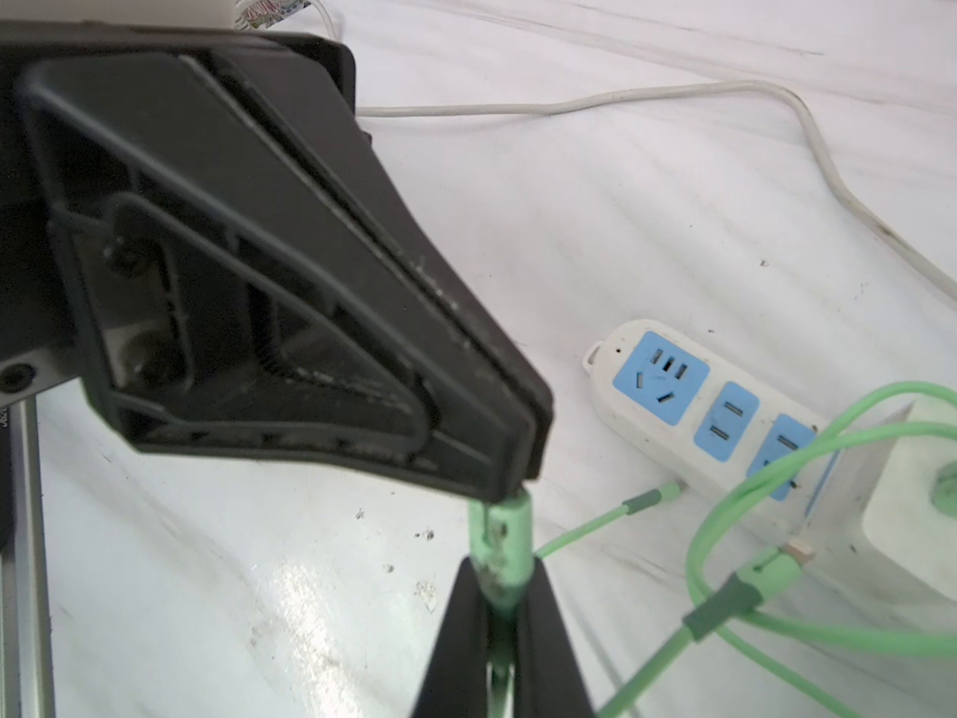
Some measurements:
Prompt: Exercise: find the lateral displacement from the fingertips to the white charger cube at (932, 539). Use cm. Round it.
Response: 12 centimetres right

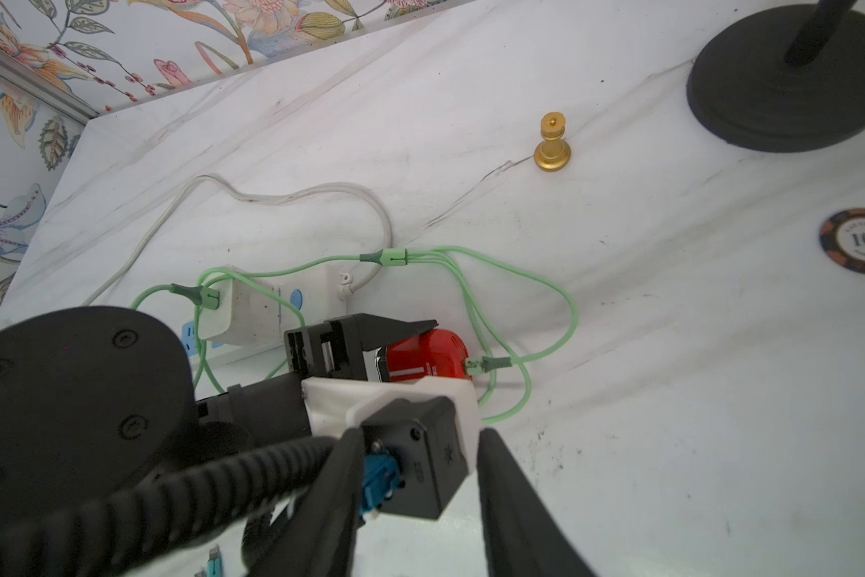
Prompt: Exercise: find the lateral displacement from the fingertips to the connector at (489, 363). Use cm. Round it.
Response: 5 centimetres right

